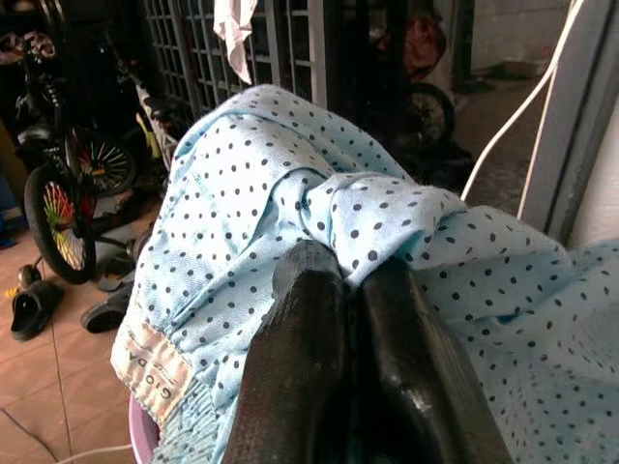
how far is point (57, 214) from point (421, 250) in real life 62.2 inches.
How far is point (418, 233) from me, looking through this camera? 3.0 inches.
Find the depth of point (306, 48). 46.3 inches.
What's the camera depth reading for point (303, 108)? 6.2 inches.
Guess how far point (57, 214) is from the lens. 54.0 inches.
